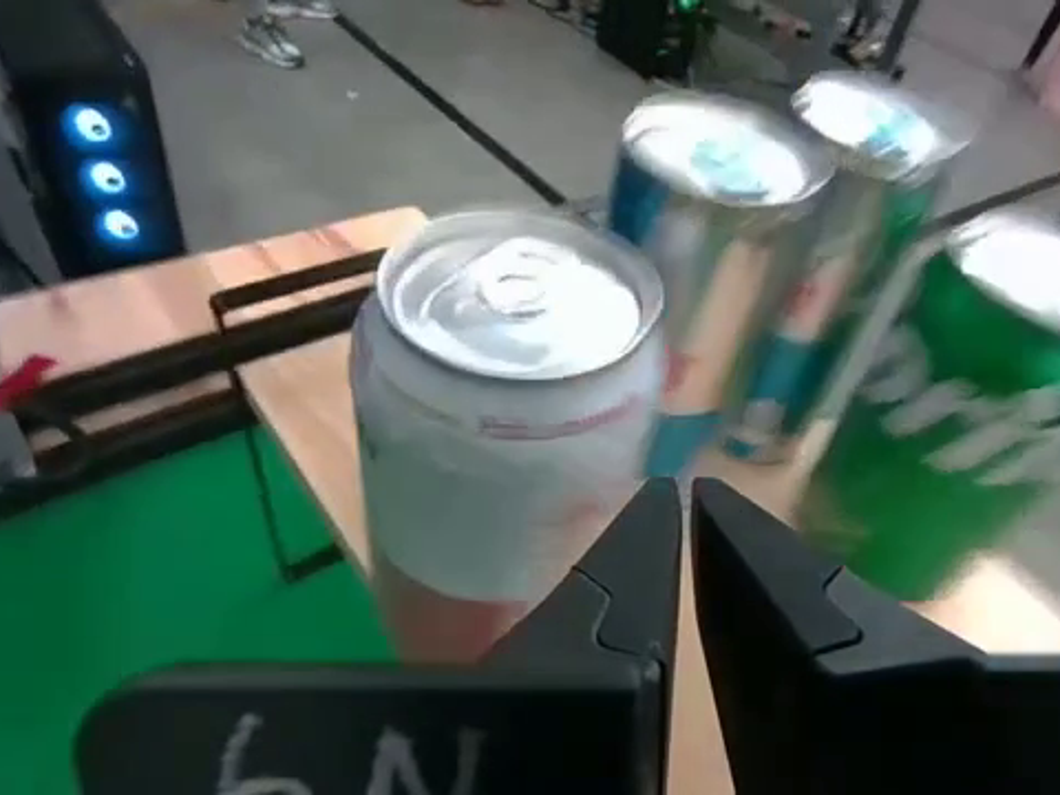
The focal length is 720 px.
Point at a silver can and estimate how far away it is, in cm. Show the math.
Pixel: (509, 345)
Opposite edges: (360, 439), (649, 430)
Apparent size = √((649 - 360)² + (439 - 430)²) = 289 px
Actual size ≈ 5.7 cm
Depth = focal length × actual size / apparent size = 720 × 5.7 / 289 = 14.2 cm
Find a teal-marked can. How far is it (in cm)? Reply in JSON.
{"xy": [895, 140], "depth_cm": 20.5}
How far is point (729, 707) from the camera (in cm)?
8.3
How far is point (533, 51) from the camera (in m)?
3.180
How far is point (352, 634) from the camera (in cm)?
35.6
